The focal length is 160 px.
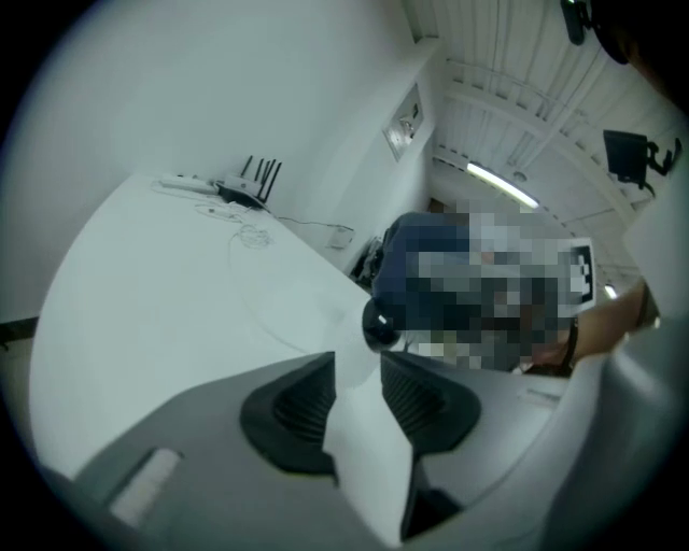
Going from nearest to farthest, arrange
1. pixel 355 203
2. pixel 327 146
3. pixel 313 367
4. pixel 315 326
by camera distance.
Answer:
pixel 313 367
pixel 315 326
pixel 327 146
pixel 355 203

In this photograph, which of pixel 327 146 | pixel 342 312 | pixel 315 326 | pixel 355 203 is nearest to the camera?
pixel 315 326

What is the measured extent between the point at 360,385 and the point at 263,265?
0.29m

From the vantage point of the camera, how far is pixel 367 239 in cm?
194.0

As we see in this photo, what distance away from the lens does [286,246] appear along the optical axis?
0.46 m

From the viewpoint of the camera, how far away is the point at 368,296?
45.6 cm

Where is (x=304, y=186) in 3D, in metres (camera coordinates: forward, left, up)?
(1.008, 0.319, 0.601)

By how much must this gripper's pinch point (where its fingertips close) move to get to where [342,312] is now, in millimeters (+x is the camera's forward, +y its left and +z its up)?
(215, 24, -25)

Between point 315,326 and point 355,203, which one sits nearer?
point 315,326

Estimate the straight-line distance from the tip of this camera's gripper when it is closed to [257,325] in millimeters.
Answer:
156

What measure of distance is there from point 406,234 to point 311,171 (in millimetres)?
1120

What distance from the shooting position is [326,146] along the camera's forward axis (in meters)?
0.93

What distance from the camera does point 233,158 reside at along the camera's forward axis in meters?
0.59

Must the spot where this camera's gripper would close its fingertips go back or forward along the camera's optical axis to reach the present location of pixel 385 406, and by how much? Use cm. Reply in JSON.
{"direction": "forward", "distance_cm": 6.7}

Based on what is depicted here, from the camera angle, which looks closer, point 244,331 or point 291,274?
point 244,331

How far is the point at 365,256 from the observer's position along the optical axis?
7.328 ft

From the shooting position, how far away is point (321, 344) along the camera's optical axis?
0.22m

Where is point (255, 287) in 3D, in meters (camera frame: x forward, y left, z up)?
(0.250, 0.161, -0.023)

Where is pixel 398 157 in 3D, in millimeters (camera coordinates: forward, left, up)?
(1295, -451, 1097)

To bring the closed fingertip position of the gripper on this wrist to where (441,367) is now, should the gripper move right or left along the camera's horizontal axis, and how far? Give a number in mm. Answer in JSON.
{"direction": "right", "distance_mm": 42}

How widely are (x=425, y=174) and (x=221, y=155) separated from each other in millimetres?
3395

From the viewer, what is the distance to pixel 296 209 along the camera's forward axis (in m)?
1.07

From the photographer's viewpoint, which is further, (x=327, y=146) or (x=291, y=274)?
(x=327, y=146)

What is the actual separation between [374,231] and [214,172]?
66.63 inches

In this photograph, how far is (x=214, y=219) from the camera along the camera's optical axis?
0.36 metres

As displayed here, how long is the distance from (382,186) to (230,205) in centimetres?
134.2

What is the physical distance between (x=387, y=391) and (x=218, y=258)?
33.1 centimetres
